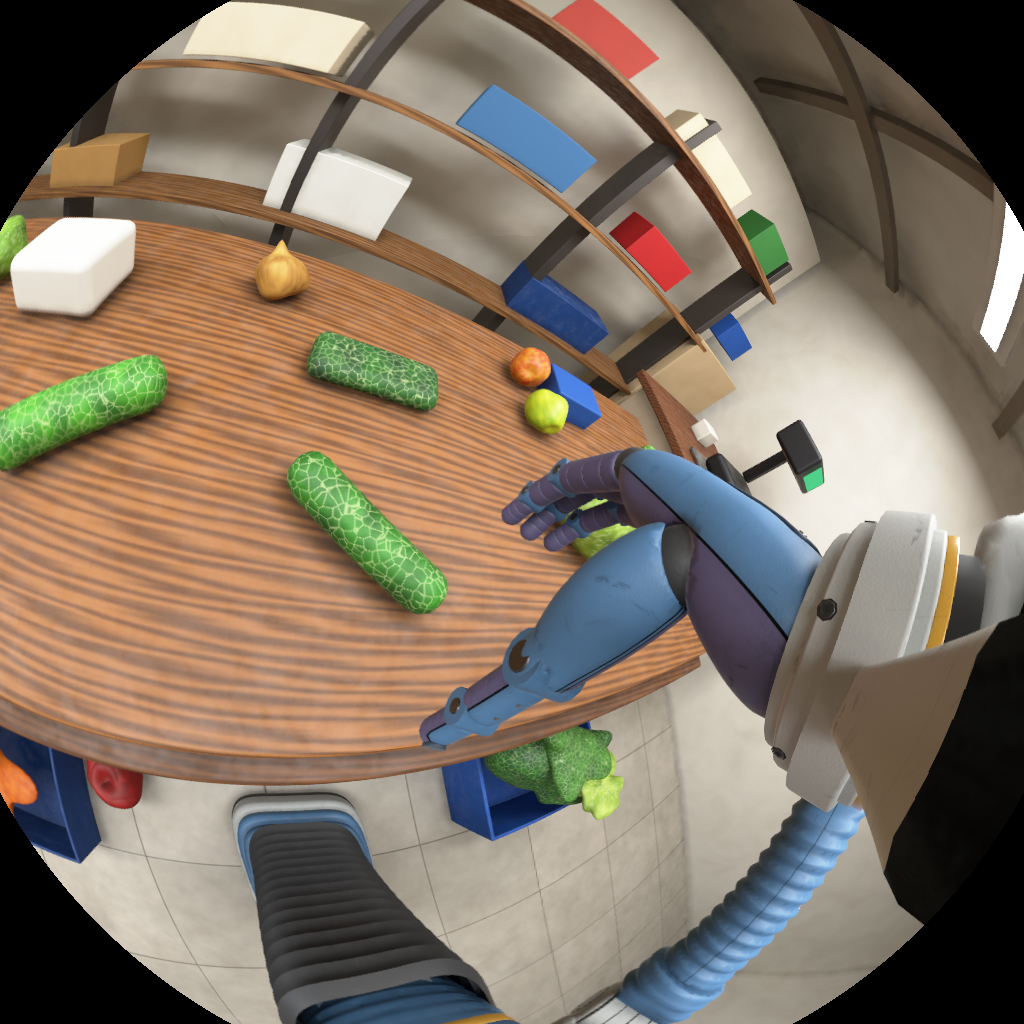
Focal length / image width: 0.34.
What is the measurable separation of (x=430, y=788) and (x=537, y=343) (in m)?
2.581

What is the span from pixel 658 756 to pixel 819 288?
359.1cm

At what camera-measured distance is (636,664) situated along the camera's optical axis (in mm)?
737

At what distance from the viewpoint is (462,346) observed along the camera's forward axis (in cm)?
83.6

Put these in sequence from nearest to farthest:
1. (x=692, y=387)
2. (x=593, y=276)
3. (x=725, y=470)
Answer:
1. (x=725, y=470)
2. (x=593, y=276)
3. (x=692, y=387)

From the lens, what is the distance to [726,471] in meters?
1.363

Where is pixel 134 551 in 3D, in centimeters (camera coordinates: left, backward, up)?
(45.0, -24.3, -4.7)

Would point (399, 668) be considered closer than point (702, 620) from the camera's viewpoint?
No

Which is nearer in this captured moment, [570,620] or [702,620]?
[702,620]

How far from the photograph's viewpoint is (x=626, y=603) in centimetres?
8.2

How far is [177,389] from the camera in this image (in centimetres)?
33.6

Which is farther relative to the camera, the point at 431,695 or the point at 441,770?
the point at 441,770

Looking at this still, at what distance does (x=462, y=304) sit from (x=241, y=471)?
1927 mm

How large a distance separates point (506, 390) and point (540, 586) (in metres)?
0.508

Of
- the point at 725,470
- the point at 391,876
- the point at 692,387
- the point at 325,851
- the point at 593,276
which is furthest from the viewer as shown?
the point at 692,387

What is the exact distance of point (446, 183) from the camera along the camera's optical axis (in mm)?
1163

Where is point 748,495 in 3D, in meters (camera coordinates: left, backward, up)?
(-0.068, -0.085, 0.005)

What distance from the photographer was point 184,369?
0.350 m

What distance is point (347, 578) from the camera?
0.430 m

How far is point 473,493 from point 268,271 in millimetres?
600

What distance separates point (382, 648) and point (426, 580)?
11.3cm

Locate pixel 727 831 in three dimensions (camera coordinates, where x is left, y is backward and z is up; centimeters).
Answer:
(-153.8, -141.9, -228.0)

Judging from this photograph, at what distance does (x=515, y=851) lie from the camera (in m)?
1.043
